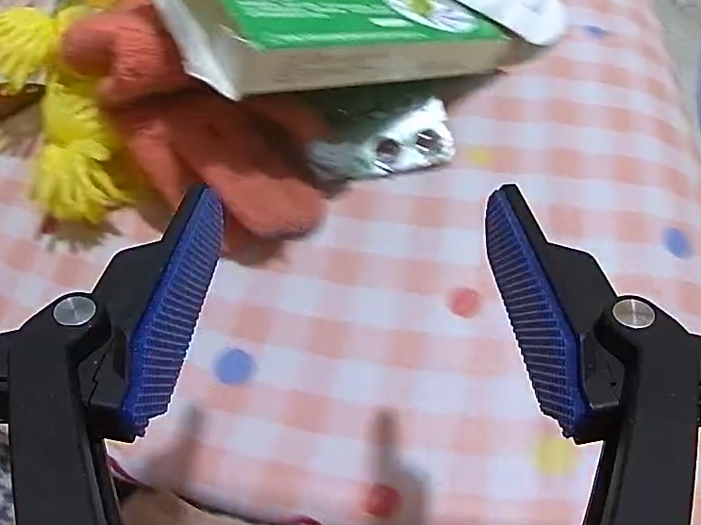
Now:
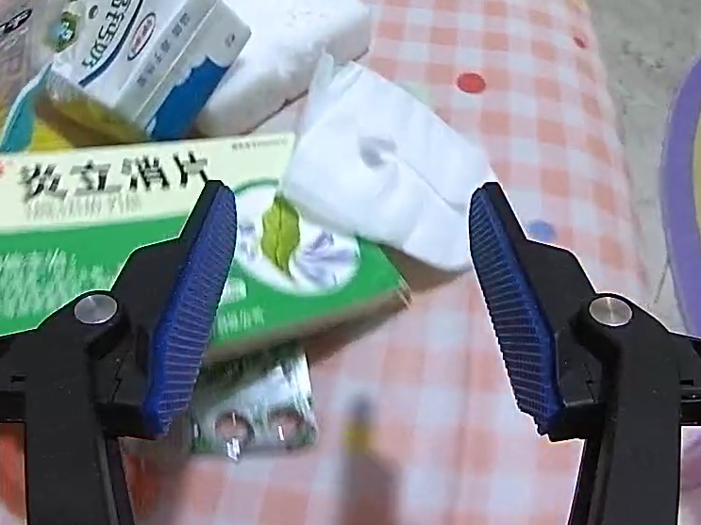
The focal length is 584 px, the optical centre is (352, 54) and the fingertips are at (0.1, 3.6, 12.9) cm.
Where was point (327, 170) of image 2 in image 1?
out of view
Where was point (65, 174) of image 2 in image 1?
out of view
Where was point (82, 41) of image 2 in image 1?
out of view
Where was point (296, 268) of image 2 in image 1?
[436, 19]
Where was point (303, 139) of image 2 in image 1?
out of view
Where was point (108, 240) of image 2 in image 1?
out of view
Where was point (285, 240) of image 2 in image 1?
[424, 6]
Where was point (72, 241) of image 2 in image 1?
out of view
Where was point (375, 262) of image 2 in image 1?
[486, 25]
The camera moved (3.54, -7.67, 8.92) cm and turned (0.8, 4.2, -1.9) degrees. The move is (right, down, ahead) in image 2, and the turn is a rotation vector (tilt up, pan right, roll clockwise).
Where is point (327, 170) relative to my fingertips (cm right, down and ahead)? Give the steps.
In image 1: out of view, so can't triangulate
Estimated depth ≈ 20.2 cm
Right of the camera = (x − centre x) × depth ÷ focal length = (327 − 352) × 20.2 ÷ 584 = -0.9 cm
Down from the camera = (y − centre y) × depth ÷ focal length = (170 − 54) × 20.2 ÷ 584 = 4.0 cm
From the fingertips = (right, down, depth) − fingertips = (-0.9, 4.0, 20.2) − (0.1, 3.6, 12.9) = (-1.0, 0.4, 7.3) cm
Would closing now pinch that exact spot? no
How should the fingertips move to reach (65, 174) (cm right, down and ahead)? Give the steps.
In image 1: out of view, so can't triangulate
Estimated depth ≈ 16.2 cm
Right of the camera ≈ -8.9 cm
Down from the camera ≈ 3.7 cm
From the fingertips = (right, down, depth) − fingertips = (-8.9, 3.7, 16.2) − (0.1, 3.6, 12.9) = (-9.0, 0.1, 3.3) cm
Would closing now pinch that exact spot? no
